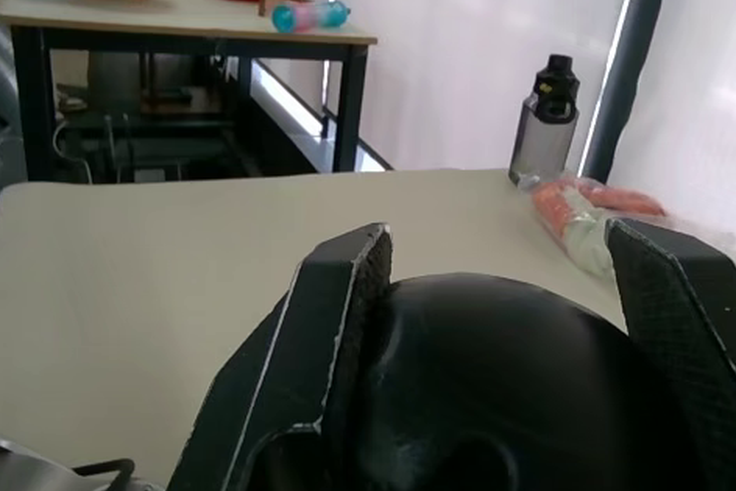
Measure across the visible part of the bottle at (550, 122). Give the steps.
Real size ≈ 8.2 cm
Edges: (521, 117), (573, 127)
Size in pixels = √((573 − 521)² + (127 − 117)²) = 53 px
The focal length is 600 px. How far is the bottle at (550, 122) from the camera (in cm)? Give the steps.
Depth = focal length × real size / size in pixels = 600 × 8.2 / 53 = 92.8 cm
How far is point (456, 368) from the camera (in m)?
0.07
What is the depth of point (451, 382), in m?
0.07
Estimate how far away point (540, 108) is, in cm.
93.1
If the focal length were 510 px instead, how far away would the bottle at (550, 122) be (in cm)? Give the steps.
Depth = focal length × real size / size in pixels = 510 × 8.2 / 53 = 78.9 cm
